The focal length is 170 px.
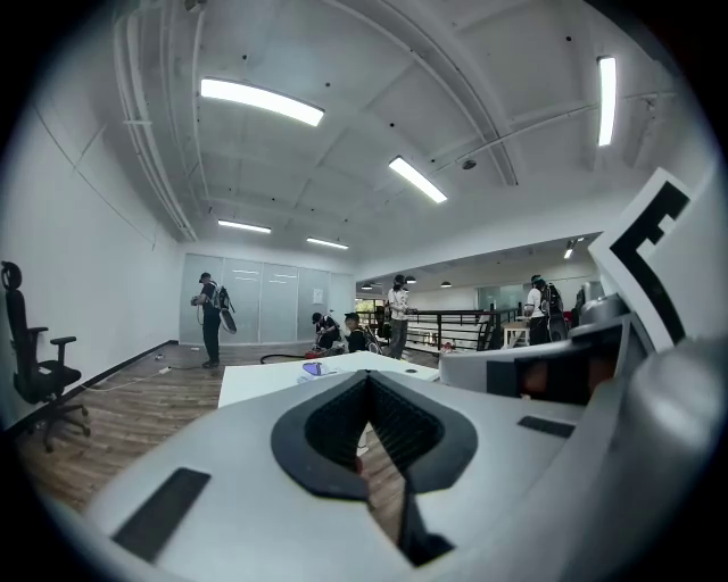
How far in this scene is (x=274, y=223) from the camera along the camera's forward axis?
4512 millimetres

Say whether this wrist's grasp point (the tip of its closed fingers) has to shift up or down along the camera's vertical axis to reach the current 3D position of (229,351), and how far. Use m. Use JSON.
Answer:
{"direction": "down", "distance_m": 1.339}

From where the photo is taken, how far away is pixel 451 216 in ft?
11.319

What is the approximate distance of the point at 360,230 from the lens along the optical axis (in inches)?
203.19

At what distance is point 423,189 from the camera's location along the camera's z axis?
2.198 m

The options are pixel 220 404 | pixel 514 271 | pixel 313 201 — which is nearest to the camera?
pixel 220 404

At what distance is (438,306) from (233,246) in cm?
750.0

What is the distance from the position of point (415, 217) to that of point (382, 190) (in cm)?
120.8

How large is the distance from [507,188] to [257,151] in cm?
468.2

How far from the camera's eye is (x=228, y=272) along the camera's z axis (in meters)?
3.880

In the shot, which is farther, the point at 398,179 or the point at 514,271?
the point at 514,271

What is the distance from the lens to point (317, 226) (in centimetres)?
502.1

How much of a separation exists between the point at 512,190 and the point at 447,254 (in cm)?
186.0

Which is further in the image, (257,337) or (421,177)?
(257,337)

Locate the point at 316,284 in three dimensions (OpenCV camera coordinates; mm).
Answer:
(-1532, -163, 5384)

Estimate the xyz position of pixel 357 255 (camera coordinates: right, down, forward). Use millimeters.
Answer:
(-256, -1289, 6286)

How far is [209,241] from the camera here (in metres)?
3.611

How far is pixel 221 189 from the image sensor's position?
2942 millimetres

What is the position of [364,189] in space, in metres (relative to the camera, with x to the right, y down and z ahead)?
(-0.002, -2.248, 3.510)

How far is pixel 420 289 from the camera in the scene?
741.1cm

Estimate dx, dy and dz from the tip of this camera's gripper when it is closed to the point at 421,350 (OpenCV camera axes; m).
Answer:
(1.373, 1.432, 3.829)

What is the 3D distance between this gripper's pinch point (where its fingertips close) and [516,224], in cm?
376.2

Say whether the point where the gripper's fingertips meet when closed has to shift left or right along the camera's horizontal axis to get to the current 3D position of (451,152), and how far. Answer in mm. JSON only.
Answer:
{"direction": "right", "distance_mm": 1433}

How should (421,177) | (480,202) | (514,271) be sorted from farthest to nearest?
(514,271)
(480,202)
(421,177)

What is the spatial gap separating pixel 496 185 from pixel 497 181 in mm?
145

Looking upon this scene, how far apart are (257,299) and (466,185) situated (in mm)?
5730

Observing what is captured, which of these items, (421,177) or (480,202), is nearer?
(421,177)
